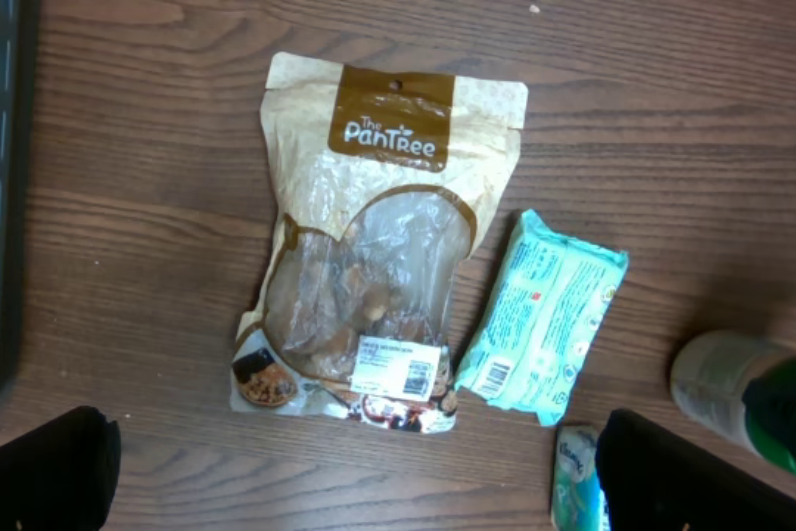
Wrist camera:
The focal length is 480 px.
Measured only along the gripper's pointing direction, how far away from the fingertips is the brown snack pouch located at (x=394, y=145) (centimetres)?
Only counting the approach direction, the brown snack pouch is forward of the fingertip plane by 21.0cm.

Straight-line distance, gripper fingertips to the bottle (centimetres)?
Distance from the fingertips to the bottle: 29.1cm.

How should I move, left or right, to get my gripper in line with the brown snack pouch?
The lateral correction needed for the brown snack pouch is to the right.

What vertical correction in the tool frame aligns the tool tip with the brown snack pouch (centimetres)?
In the tool frame, the up-or-down offset from the tool line to the brown snack pouch is 1.3cm up.

